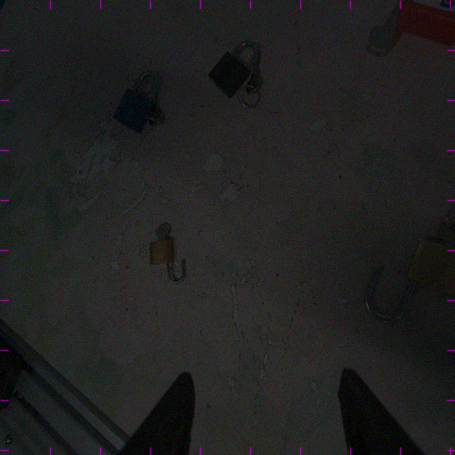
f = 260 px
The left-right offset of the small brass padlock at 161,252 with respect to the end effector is 9 cm to the left.
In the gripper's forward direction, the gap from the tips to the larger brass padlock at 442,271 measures 8 cm.
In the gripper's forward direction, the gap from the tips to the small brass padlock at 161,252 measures 15 cm.
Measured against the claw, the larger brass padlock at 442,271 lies right.
